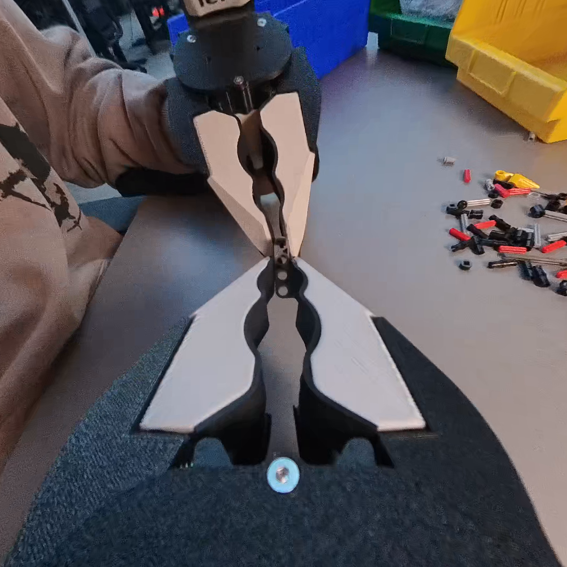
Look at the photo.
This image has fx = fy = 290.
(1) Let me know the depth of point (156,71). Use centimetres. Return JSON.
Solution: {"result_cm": 325.8}
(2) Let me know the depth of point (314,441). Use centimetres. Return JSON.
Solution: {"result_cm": 15.5}
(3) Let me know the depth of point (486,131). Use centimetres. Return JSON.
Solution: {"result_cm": 30.9}
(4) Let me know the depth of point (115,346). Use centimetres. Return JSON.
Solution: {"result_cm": 21.8}
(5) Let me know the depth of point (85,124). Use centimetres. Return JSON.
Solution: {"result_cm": 31.1}
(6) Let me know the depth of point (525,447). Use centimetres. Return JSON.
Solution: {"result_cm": 13.8}
